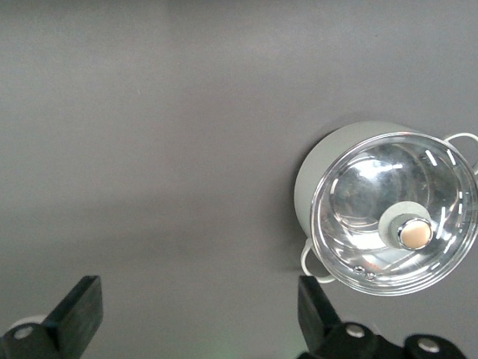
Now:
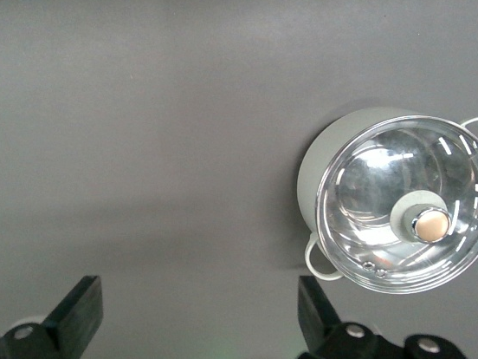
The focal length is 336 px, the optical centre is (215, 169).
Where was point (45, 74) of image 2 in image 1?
[58, 89]
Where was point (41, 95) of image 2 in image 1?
[54, 109]
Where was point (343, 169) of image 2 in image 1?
[337, 179]
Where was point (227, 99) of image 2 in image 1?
[228, 112]
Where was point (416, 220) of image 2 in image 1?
[401, 229]
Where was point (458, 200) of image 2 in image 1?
[444, 207]
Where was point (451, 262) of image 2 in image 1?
[434, 267]
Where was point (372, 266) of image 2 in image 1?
[362, 270]
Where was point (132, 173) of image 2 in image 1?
[140, 182]
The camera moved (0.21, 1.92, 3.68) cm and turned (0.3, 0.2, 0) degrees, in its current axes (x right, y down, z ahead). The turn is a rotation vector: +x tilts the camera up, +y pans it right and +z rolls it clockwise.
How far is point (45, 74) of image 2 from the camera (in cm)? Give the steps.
Same point in image 1: (58, 89)
Lens distortion: small
Corrected for the turn = (58, 89) rotated by (-0.3, -0.2, 0) degrees = (57, 91)
Shift in y = 91 − 74 = 17 px
Pixels from centre = 91 − 169 = -78 px
Depth = (focal length × move down − pixels from centre × move ahead) ÷ shift = (336 × 1.92 − (-78) × 3.68) ÷ 17 = (645.12 − (-287.04)) ÷ 17 = 932.16 ÷ 17 = 54.8 cm
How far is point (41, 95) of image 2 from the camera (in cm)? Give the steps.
Same point in image 1: (54, 109)
Lens distortion: small
Corrected for the turn = (54, 109) rotated by (-0.3, -0.2, 0) degrees = (53, 111)
Shift in y = 111 − 95 = 16 px
Pixels from centre = 111 − 169 = -58 px
Depth = (focal length × move down − pixels from centre × move ahead) ÷ shift = (336 × 1.92 − (-58) × 3.68) ÷ 16 = (645.12 − (-213.44)) ÷ 16 = 858.56 ÷ 16 = 53.7 cm
